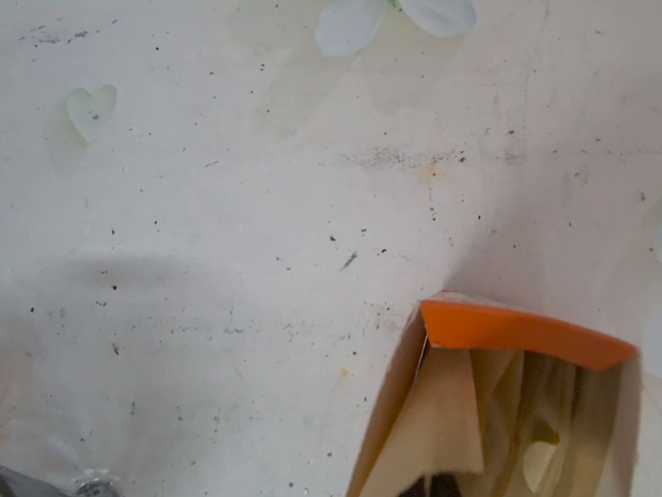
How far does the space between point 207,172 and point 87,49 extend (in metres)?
0.116

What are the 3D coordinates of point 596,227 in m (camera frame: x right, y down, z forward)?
(0.124, -0.009, 0.209)

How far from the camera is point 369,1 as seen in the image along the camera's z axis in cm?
26.4

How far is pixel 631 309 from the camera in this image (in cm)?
20.0

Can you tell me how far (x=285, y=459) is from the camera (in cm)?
25.0

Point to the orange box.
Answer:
[525, 340]

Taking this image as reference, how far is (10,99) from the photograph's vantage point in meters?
0.341

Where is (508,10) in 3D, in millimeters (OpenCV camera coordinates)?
(92, -116, 236)

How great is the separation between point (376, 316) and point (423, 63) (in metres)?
0.125

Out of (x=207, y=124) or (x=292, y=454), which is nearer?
(x=292, y=454)

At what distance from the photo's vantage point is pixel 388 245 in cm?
24.4

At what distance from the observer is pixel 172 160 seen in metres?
0.295

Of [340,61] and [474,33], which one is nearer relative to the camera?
[474,33]

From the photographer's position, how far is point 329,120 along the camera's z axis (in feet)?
0.865

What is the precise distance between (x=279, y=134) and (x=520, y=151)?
129 millimetres

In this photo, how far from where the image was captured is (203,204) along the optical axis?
0.931ft

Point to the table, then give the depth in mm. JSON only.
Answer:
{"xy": [197, 102], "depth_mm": 294}

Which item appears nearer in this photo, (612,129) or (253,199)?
(612,129)

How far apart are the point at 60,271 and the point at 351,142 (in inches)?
7.02
